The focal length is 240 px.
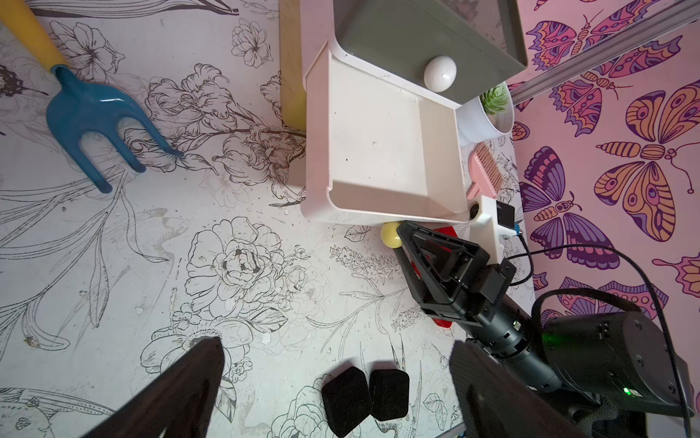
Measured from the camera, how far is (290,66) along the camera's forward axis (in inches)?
13.69

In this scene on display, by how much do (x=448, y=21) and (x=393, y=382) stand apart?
391 mm

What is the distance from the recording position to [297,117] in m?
0.325

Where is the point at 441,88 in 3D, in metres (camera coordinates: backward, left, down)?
(-0.235, -0.100, -0.114)

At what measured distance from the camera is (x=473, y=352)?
0.086 meters

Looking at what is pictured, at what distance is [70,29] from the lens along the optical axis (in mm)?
240

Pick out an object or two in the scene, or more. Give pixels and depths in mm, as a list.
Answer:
- white knob (440, 73): 226 mm

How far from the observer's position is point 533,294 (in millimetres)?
651

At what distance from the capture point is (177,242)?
0.846 feet

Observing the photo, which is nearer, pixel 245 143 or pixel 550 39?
pixel 245 143

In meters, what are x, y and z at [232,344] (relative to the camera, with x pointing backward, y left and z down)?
(-0.269, 0.115, 0.133)

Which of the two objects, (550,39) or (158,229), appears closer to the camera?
(158,229)

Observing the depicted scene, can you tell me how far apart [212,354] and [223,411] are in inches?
9.15

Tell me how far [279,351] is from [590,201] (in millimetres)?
803

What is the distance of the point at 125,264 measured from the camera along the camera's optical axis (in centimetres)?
23.4

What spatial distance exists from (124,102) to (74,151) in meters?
0.062

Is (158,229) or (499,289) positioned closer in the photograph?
(499,289)

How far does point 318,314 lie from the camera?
32.5cm
